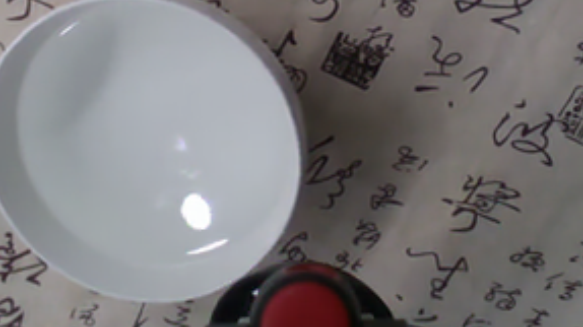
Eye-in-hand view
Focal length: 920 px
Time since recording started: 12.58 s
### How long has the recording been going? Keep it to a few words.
12.58 seconds

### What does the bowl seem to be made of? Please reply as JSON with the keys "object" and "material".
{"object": "bowl", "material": "glazed ceramic or porcelain"}

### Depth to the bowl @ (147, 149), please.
56.5 centimeters

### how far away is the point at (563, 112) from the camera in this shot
53.4 centimeters

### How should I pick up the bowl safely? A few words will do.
Grip the rim gently; avoid knocking it.

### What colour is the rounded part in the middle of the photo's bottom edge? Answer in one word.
Red

